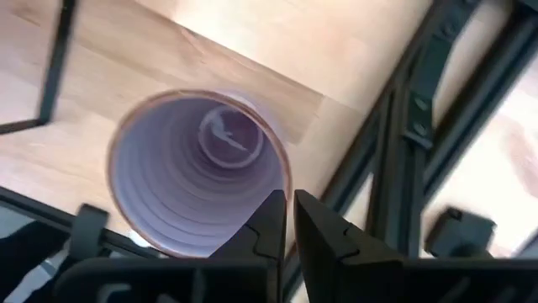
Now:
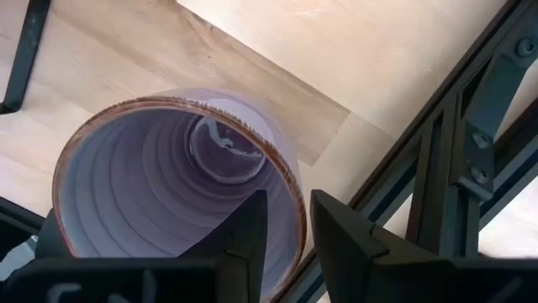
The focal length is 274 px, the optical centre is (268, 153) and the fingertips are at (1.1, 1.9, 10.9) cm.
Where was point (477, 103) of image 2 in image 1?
[417, 74]
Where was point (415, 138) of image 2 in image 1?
[377, 111]
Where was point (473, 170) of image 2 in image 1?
[415, 124]
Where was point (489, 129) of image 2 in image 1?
[427, 93]
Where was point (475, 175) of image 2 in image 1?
[417, 128]
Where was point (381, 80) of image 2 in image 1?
[345, 67]
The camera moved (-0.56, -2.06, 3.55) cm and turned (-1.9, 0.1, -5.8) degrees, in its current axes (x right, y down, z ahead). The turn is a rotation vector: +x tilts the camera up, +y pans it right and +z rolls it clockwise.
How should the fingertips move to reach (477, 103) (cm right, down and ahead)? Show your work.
Same point in image 1: (417, 74)
Lens distortion: small
With the camera's turn undone = (417, 74) rotated by (1.9, -0.1, 5.8) degrees = (425, 80)
Parallax in x = 425 - 477 = -52 px
Pixels from centre = 425 - 268 = 157 px
Depth = (focal length * move right - pixels from centre * move ahead) / parallax = (274 * (-0.56) - 157 * 3.55) / (-52) = (-153.44 - 557.35) / (-52) = -710.79 / (-52) = 13.7 cm
Right of the camera ~ 10.6 cm
Down from the camera ~ -2.5 cm
From the fingertips = (right, down, depth) - fingertips = (10.6, -2.5, 13.7) - (1.1, 1.9, 10.9) = (9.5, -4.4, 2.8) cm
If I closed now, would that point be between the fingertips? no
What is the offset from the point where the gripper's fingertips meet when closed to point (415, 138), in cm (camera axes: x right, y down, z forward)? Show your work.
Same point in image 1: (377, 111)
Lens distortion: small
With the camera's turn undone = (377, 111) rotated by (1.9, -0.1, 5.8) degrees = (381, 113)
Parallax in x = 381 - 415 = -34 px
Pixels from centre = 381 - 268 = 113 px
Depth = (focal length * move right - pixels from centre * move ahead) / parallax = (274 * (-0.56) - 113 * 3.55) / (-34) = (-153.44 - 401.15) / (-34) = -554.59 / (-34) = 16.3 cm
Right of the camera = (x - centre x) * depth / focal length = (415 - 268) * 16.3 / 274 = 8.7 cm
Down from the camera = (y - centre y) * depth / focal length = (138 - 153) * 16.3 / 274 = -0.9 cm
From the fingertips = (right, down, depth) - fingertips = (8.7, -0.9, 16.3) - (1.1, 1.9, 10.9) = (7.6, -2.8, 5.4) cm
If I closed now, would that point be between the fingertips? no
